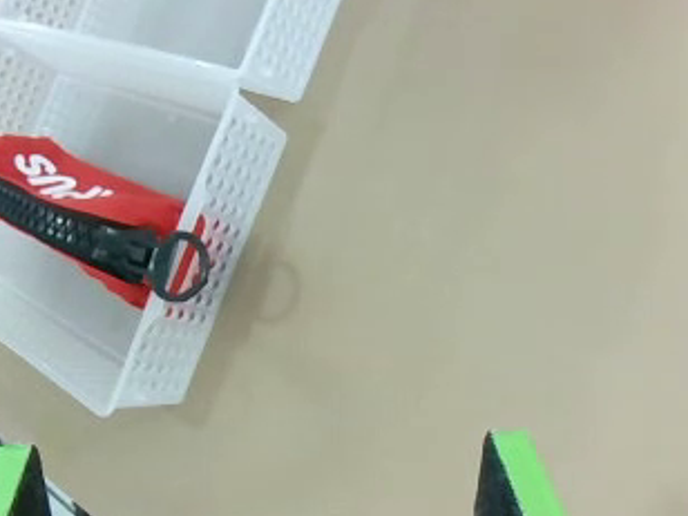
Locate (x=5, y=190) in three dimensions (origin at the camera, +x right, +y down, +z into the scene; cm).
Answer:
(-22.0, -4.3, 49.8)

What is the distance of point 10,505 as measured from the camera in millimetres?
110

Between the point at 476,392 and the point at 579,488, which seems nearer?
the point at 579,488

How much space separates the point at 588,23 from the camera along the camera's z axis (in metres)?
0.436

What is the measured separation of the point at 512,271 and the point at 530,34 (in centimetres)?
13.8

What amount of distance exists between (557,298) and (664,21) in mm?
163

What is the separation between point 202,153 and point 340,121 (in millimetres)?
109

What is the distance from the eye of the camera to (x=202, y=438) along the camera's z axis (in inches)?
19.98

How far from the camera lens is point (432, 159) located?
0.468 meters

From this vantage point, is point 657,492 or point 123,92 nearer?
point 657,492

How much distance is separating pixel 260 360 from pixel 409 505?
13.2cm

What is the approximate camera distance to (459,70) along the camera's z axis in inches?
18.51

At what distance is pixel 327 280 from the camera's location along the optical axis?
0.486 m

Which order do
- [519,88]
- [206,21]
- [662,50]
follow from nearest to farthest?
[662,50]
[519,88]
[206,21]

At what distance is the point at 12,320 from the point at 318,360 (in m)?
0.238

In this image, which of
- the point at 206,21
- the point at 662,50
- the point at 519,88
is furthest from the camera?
the point at 206,21

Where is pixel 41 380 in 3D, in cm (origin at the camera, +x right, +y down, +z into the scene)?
(-23.1, 9.6, 59.1)

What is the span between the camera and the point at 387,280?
46.8 centimetres

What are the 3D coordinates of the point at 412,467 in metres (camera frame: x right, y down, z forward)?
(0.039, 0.115, 0.436)

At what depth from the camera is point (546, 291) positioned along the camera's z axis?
0.420 metres

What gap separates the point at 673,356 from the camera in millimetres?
381
